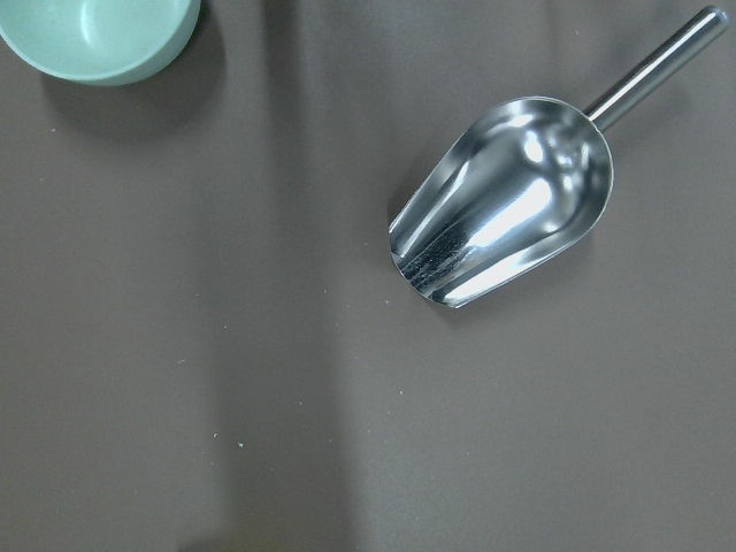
Looking at the spot at pixel (605, 167) and the spot at pixel (96, 529), the one further back is the spot at pixel (96, 529).
From the viewpoint of this photo, the scoop near (507, 208) is 13.5 in away.
In camera coordinates, the spot at pixel (222, 117) has a depth of 14.8 in.
Relative to the camera, the spot at pixel (13, 92) sits at a depth of 15.0 in.
The depth at the spot at pixel (711, 400) is 14.1 in.
Seen from the camera, the spot at pixel (465, 406) lies at a depth of 14.4 in.
Seen from the camera, the spot at pixel (259, 374) lies at a depth of 14.7 in.
